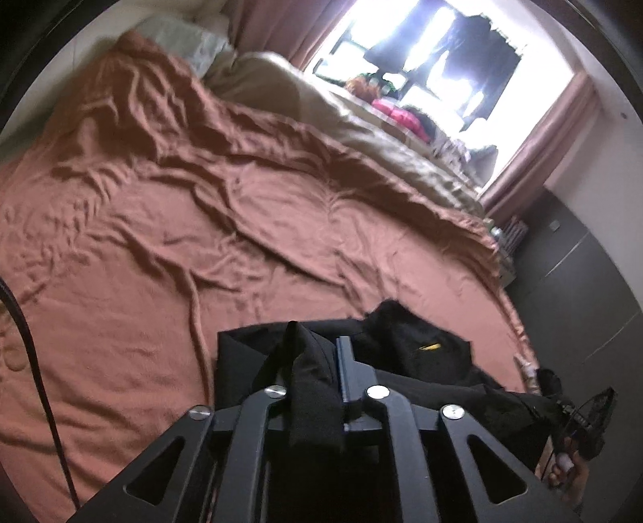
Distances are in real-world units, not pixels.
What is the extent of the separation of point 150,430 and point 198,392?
6.1cm

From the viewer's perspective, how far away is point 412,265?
554 mm

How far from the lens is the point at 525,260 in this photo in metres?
1.418

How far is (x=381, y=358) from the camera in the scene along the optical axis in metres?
0.267

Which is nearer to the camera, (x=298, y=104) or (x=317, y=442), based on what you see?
(x=317, y=442)

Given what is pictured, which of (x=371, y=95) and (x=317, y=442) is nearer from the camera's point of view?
(x=317, y=442)

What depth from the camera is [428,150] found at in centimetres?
135.1

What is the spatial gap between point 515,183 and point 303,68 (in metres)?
1.571

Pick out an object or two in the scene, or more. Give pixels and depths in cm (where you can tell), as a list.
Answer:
- beige duvet (361, 133): 84.6 cm
- black garment (422, 362)

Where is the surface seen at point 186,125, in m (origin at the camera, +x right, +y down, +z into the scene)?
(-0.308, -0.339, 0.413)

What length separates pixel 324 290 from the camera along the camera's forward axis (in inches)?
14.09

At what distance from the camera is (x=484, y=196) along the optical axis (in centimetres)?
144.1

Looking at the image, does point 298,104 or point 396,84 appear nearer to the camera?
point 298,104

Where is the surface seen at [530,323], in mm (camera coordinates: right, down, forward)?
(1477, 335, 1261)

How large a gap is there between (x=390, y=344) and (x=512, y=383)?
520 mm

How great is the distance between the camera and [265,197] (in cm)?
44.2

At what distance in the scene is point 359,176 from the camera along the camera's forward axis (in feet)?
2.134

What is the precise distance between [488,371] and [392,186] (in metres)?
0.567
